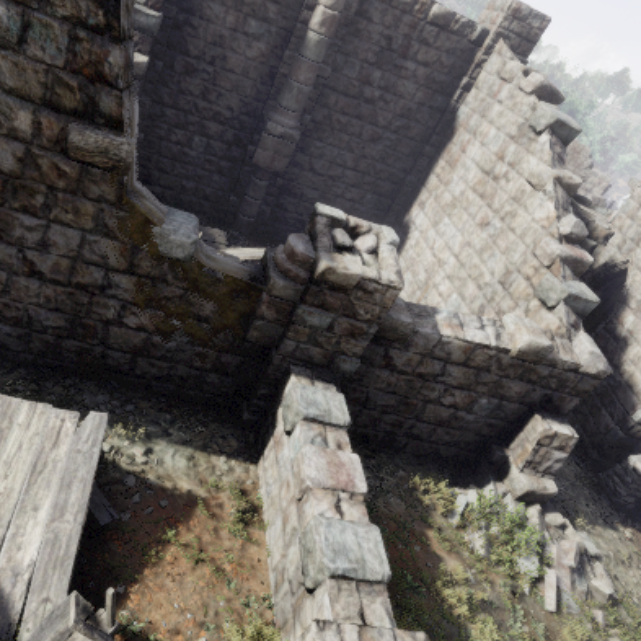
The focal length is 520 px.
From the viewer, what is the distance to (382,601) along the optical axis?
17.8 ft

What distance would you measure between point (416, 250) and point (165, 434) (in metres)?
10.0

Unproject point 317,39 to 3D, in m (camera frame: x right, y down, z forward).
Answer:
(-0.16, -7.27, 13.94)

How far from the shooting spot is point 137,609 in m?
5.55

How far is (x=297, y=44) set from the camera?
46.7 ft

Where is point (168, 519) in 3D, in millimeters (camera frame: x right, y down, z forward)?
(-2032, 2647, 6669)

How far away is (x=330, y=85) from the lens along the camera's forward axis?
1521 centimetres

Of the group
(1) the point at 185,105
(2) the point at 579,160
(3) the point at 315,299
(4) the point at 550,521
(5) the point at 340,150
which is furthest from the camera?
(2) the point at 579,160

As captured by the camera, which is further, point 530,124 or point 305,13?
point 305,13

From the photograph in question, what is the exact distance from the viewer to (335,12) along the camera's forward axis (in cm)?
1370

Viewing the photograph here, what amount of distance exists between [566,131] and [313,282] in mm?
8014

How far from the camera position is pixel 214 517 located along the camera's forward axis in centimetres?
702

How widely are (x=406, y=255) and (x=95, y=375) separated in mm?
10497

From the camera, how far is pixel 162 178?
52.2ft

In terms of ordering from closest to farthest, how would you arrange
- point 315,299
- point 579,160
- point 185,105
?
point 315,299 → point 185,105 → point 579,160

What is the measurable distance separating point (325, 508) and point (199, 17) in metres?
13.1

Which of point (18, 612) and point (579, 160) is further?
point (579, 160)

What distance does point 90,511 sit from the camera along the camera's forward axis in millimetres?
6066

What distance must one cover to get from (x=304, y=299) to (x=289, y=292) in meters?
0.25

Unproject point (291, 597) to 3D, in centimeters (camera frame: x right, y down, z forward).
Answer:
(-36, 324, 595)

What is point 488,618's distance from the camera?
7642mm

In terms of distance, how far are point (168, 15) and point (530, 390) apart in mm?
12331

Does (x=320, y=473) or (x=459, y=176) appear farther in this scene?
(x=459, y=176)
